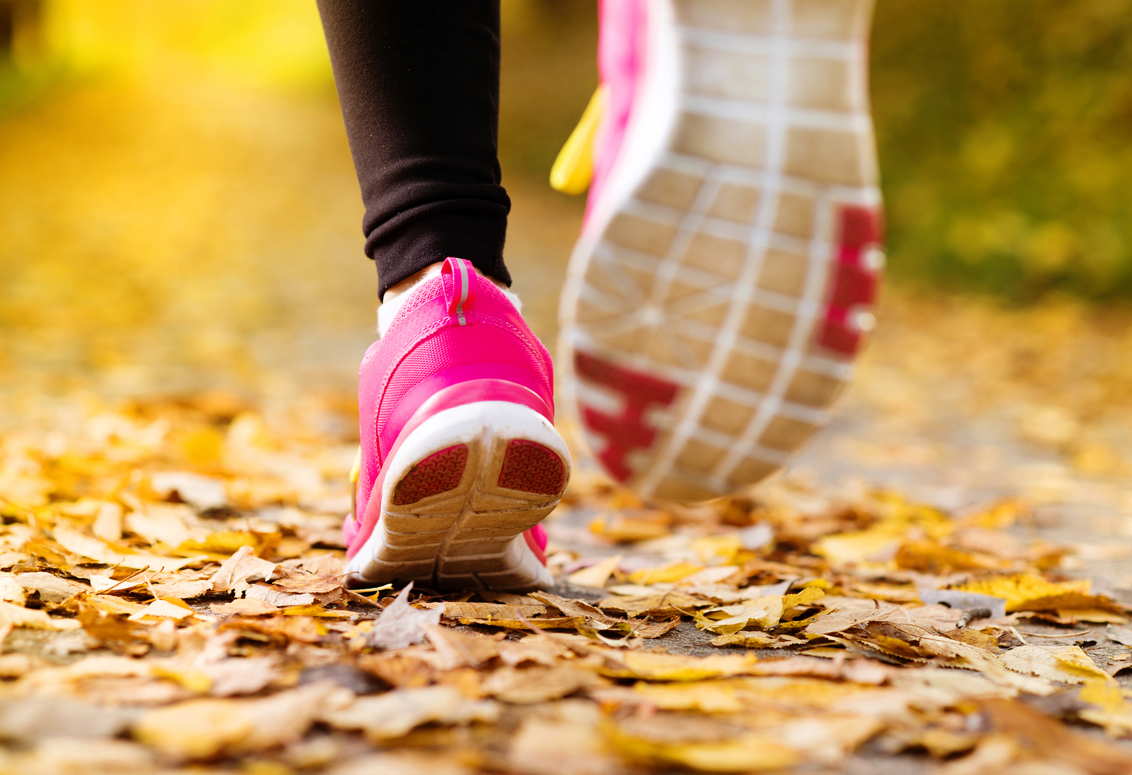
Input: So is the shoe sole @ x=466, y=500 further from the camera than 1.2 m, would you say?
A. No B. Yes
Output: A
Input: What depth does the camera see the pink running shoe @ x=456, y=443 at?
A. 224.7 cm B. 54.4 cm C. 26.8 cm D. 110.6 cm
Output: B
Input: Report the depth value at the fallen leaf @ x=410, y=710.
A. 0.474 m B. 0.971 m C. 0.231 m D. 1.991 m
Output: A
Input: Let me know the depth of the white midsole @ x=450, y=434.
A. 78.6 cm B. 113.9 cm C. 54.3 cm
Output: C
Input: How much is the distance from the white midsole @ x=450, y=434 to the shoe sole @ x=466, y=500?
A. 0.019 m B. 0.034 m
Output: B
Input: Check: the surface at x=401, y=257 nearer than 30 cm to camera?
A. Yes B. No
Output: B
